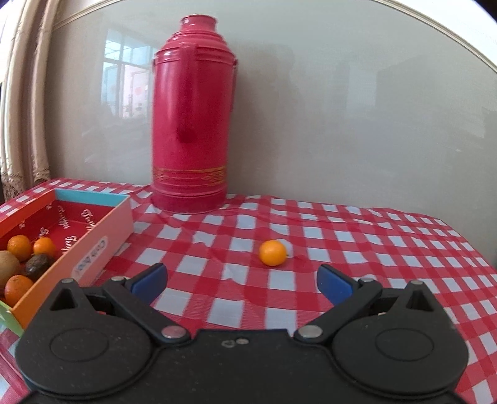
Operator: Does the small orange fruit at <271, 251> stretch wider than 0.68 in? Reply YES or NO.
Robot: YES
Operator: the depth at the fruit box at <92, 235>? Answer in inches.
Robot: 8.0 in.
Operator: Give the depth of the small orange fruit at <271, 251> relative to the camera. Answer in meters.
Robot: Depth: 0.262 m.
